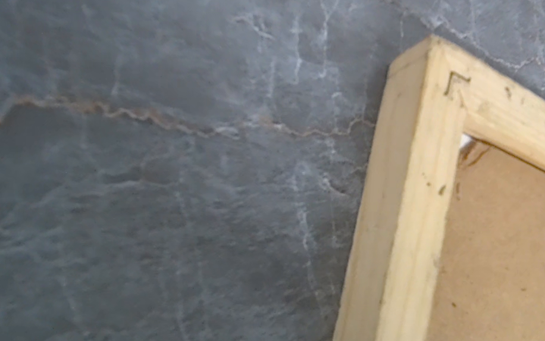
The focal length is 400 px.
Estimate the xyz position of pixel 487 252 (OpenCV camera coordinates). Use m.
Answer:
(0.062, 0.022, 0.104)

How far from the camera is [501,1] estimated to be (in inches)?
5.11

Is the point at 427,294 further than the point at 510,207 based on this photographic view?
No

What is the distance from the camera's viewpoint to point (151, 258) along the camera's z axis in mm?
90

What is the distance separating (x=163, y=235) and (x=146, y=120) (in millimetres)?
23

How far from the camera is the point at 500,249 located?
105 mm

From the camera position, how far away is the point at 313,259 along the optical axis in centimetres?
10.0

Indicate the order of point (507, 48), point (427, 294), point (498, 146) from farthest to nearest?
point (507, 48), point (498, 146), point (427, 294)

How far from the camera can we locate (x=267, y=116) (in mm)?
101

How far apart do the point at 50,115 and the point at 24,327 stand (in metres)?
0.04

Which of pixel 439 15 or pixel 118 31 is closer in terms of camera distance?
pixel 118 31

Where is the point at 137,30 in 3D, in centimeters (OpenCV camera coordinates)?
(-2.7, -2.7, 9.5)

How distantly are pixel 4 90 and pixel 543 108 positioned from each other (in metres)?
0.13

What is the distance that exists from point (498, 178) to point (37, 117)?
0.11 m

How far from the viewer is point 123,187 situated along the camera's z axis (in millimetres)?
91

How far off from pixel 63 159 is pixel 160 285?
0.097 ft

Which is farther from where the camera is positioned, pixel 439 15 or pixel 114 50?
pixel 439 15

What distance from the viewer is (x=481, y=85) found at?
9.6 cm

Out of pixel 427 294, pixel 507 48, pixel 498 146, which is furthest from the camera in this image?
pixel 507 48

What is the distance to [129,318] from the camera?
88 millimetres

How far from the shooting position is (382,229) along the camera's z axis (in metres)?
0.09

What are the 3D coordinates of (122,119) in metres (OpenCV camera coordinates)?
(-0.030, -0.009, 0.092)
